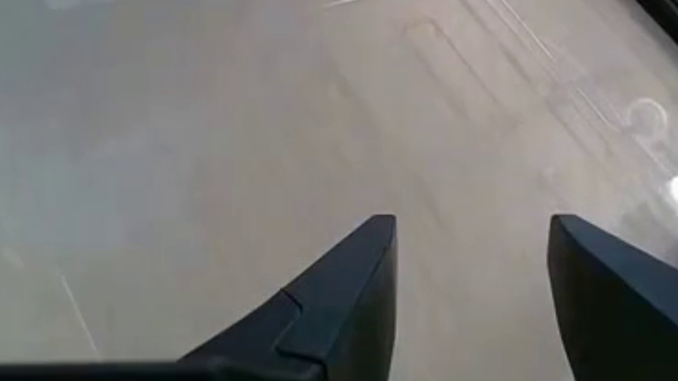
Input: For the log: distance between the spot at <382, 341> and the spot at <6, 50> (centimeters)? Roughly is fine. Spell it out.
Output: Twenty-six centimetres.
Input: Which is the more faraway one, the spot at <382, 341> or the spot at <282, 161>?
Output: The spot at <282, 161>.
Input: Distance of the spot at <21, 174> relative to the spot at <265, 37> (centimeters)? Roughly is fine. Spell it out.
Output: Thirteen centimetres.
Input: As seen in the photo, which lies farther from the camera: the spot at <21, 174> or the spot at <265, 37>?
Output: The spot at <265, 37>.
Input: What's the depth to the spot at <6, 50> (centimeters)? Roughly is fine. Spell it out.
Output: Twenty-eight centimetres.
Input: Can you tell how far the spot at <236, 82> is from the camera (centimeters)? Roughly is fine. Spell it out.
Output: Thirty centimetres.
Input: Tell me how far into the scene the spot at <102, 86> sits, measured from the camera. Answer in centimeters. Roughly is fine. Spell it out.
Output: Twenty-nine centimetres.
